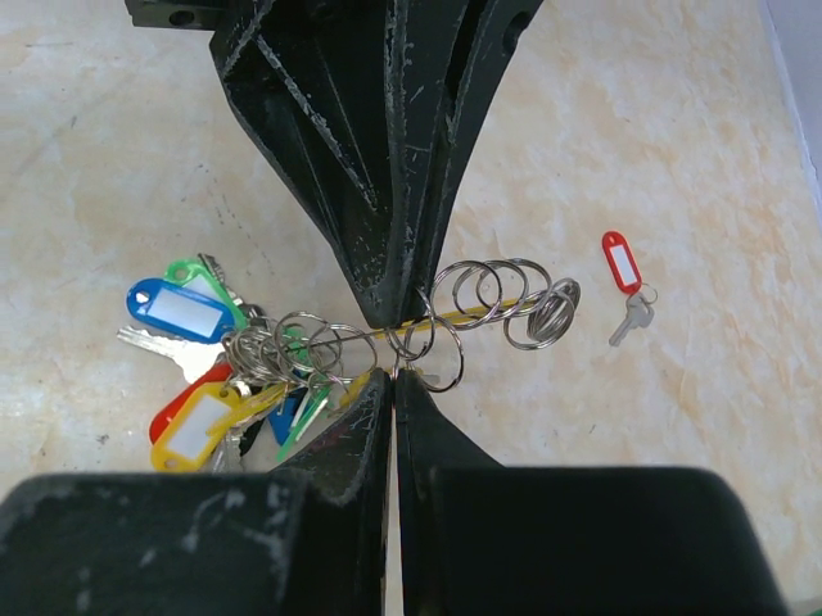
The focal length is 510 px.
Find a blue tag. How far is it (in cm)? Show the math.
Pixel: (161, 304)
Opposite edges: (128, 291), (229, 330)
Span in pixels = sqrt((229 - 128)^2 + (330 - 291)^2) = 108 px
Physical span ≈ 4.7 cm
Distance from the camera = focal length * physical span / span in pixels = 510 * 4.7 / 108 = 22.2 cm
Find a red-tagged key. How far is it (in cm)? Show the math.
Pixel: (614, 244)
Opposite edges: (609, 231), (634, 293)
Span in pixels = sqrt((634 - 609)^2 + (293 - 231)^2) = 67 px
Physical span ≈ 4.9 cm
Distance from the camera = focal length * physical span / span in pixels = 510 * 4.9 / 67 = 37.3 cm
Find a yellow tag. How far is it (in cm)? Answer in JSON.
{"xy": [186, 443], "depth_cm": 22.1}
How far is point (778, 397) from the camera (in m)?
0.411
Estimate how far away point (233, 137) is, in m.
0.269
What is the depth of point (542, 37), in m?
0.391
